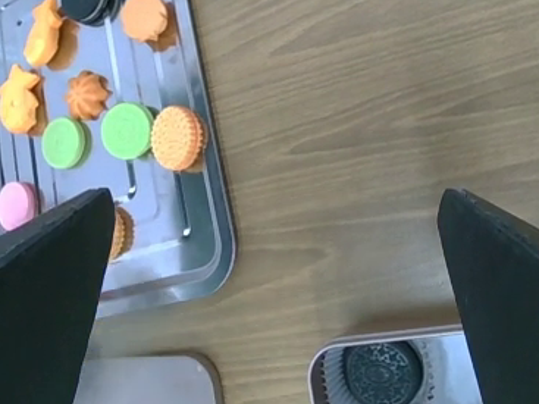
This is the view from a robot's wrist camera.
Question: If we keep only the pixel columns to the right of the pink cookie at (18, 196)'s center, is the orange cookie at (144, 15)'s center kept?
Answer: yes

Question: Would turning the camera right reduce the error in centring the tan-orange cookie at (176, 140)?
Answer: no

Question: If a scanner moves across this frame left to right, which of the orange cookie at (144, 15) or the pink cookie at (18, 196) gets scanned earlier?
Answer: the pink cookie

Question: With pixel rows counted downward from the top edge, which has the larger row number, the orange cookie at (144, 15) or the tan-orange cookie at (176, 140)?
Answer: the tan-orange cookie

Question: Which direction, right or left, in the camera's frame, would you tell someone to slide the gripper so it sits level with the tan-orange cookie at (176, 140) side to side?
Answer: left

